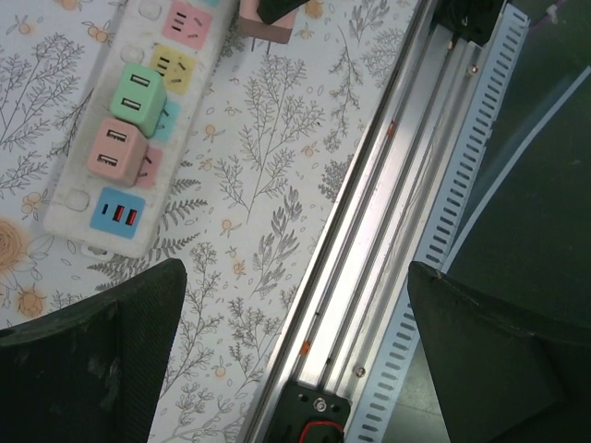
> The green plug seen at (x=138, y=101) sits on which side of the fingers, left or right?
left
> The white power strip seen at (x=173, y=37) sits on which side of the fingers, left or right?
left
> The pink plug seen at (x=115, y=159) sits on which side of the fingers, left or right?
left
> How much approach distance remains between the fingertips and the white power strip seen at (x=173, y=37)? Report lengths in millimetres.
roughly 228 mm
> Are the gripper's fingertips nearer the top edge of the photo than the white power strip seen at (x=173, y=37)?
no
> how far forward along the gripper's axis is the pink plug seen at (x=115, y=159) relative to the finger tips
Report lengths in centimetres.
roughly 10.8 cm
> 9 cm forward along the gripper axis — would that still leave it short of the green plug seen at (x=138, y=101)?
yes
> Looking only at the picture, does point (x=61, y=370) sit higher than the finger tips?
no
